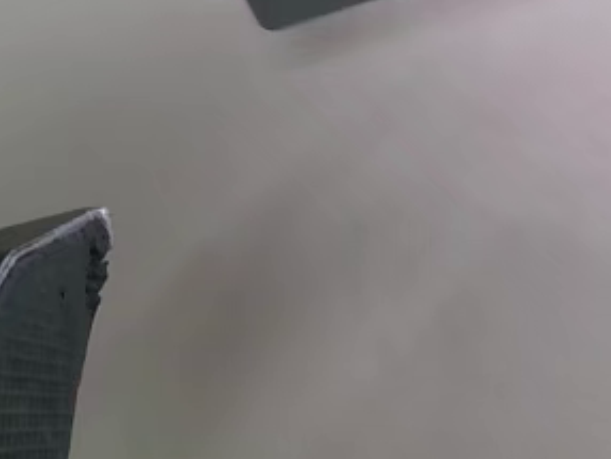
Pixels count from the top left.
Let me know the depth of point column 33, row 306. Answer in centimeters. Estimated at 8.1 centimeters.
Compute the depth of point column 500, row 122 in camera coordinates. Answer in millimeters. It's roughly 160 millimeters from the lens.
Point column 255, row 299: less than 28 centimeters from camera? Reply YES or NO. YES
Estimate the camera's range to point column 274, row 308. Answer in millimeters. Close to 148 millimeters.
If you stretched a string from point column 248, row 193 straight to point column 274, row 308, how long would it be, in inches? 1.0 inches or so.
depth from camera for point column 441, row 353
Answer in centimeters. Looks like 13.9 centimeters.
